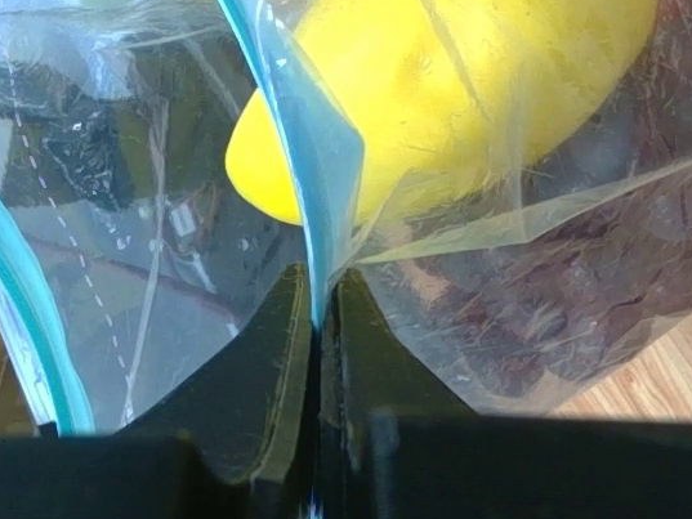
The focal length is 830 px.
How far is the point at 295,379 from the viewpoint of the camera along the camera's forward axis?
0.10m

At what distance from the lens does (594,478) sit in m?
0.03

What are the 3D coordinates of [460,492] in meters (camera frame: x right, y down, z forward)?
(0.004, 0.009, 0.034)

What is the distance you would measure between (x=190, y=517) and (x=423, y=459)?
0.01 metres

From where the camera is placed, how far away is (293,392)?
0.300 ft

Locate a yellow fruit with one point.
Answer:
(452, 43)

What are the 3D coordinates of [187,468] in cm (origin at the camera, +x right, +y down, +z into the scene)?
(-0.8, 1.0, 4.1)

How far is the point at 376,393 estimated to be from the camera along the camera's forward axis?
89 millimetres

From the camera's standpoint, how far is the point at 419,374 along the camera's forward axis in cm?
9.6

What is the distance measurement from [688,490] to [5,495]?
0.088 feet

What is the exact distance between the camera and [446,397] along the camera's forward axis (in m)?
0.09

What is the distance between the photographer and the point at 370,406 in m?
0.09

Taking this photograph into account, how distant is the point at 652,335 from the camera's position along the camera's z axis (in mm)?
322
